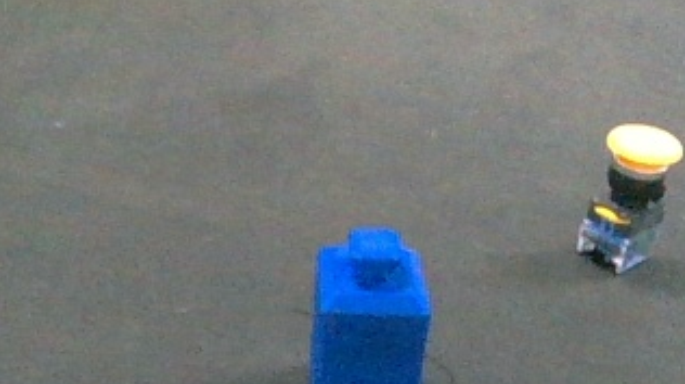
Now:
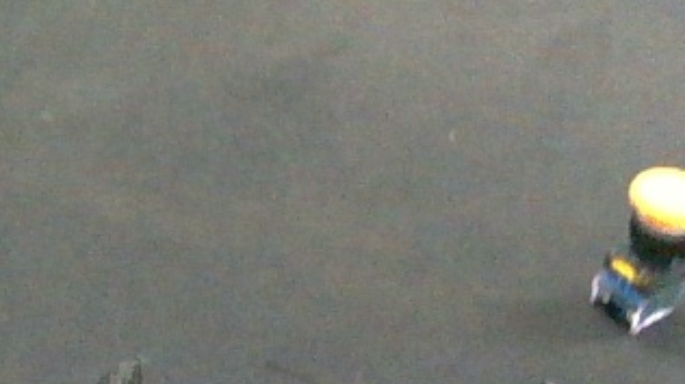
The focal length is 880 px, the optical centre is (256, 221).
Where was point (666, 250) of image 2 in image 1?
[641, 194]
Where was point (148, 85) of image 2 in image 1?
[147, 101]
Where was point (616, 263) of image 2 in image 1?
[599, 209]
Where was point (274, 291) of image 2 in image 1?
[292, 254]
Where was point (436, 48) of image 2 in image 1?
[407, 68]
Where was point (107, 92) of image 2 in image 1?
[109, 106]
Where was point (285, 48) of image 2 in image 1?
[269, 70]
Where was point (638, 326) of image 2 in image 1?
[622, 268]
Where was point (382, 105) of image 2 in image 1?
[366, 111]
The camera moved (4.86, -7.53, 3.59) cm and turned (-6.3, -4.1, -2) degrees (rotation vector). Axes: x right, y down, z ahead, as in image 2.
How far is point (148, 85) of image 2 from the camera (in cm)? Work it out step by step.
In image 1: (147, 101)
Lens distortion: small
Corrected for the turn = (147, 101) rotated by (6.3, 4.1, 2) degrees = (215, -1)
Shift in y = -1 − 85 = -86 px
Pixels from centre = -1 − 221 = -222 px
Depth = (focal length × move down − pixels from centre × move ahead) / shift = (880 × (-7.53) − (-222) × 3.59) / (-86) = (-6626.4 − (-796.98)) / (-86) = -5829.42 / (-86) = 67.8 cm
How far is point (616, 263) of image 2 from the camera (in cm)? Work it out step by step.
In image 1: (599, 209)
Lens distortion: small
Corrected for the turn = (599, 209) rotated by (6.3, 4.1, 2) degrees = (678, 123)
Shift in y = 123 − 263 = -140 px
Pixels from centre = 123 − 221 = -98 px
Depth = (focal length × move down − pixels from centre × move ahead) / shift = (880 × (-7.53) − (-98) × 3.59) / (-140) = (-6626.4 − (-351.82)) / (-140) = -6274.58 / (-140) = 44.8 cm
